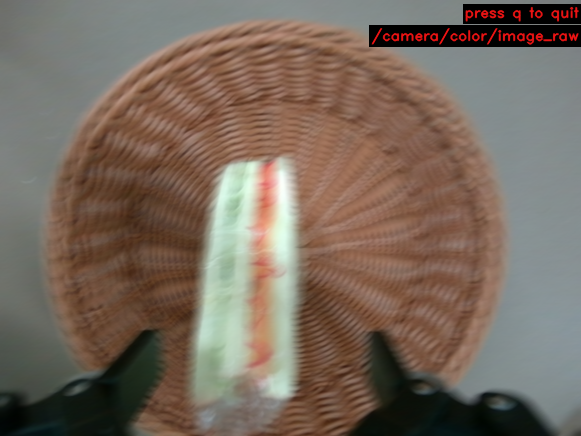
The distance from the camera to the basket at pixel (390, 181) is 25.9 cm.
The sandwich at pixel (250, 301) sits 17.6 cm from the camera.
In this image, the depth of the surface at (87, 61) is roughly 25.5 cm.
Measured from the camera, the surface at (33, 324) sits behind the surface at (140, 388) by 15.2 cm.
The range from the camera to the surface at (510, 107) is 27.3 cm.
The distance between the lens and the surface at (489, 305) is 22.9 cm.
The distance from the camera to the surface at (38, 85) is 25.6 cm.
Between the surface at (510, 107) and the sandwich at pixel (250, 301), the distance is 25.0 cm.
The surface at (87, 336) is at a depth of 23.1 cm.
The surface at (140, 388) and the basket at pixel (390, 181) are 20.4 cm apart.
